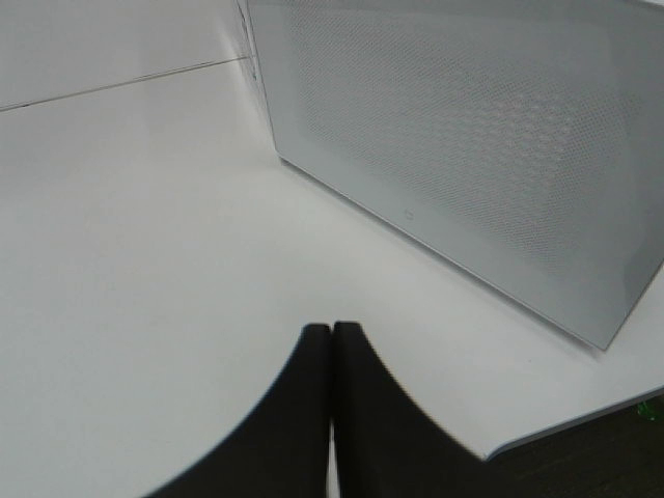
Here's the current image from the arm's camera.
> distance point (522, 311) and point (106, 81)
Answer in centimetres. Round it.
about 59 centimetres
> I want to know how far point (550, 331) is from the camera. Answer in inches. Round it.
about 15 inches
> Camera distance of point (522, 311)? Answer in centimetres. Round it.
about 40 centimetres
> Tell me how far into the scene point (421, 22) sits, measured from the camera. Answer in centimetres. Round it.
about 31 centimetres
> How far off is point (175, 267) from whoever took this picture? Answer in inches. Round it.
about 18 inches
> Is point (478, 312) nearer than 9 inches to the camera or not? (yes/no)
no
